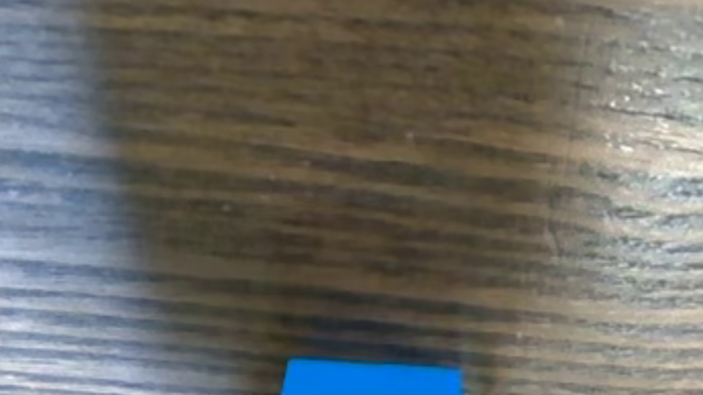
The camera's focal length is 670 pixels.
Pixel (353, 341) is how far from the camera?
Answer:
9.6 centimetres
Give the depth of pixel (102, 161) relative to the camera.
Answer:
8.5 centimetres
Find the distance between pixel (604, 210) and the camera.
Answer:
8.3 centimetres
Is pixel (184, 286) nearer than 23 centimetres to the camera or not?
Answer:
yes
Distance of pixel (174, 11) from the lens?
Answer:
7.5 centimetres
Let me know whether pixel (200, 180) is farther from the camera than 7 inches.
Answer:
no
